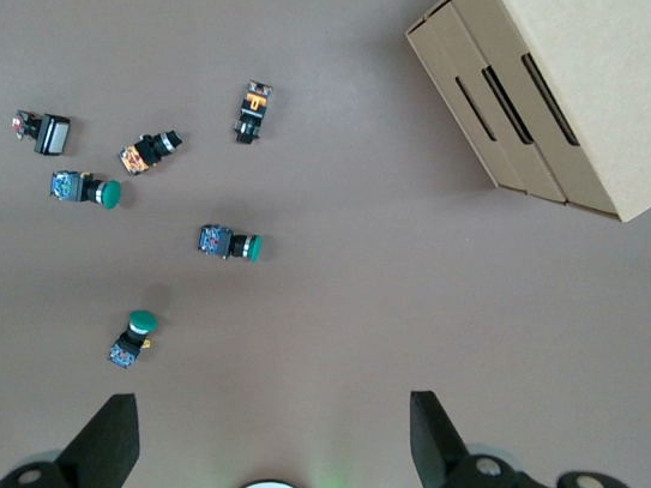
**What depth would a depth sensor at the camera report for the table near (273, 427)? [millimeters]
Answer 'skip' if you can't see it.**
708 mm

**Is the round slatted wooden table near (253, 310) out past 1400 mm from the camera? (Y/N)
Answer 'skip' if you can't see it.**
skip

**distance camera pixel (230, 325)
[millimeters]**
664 mm

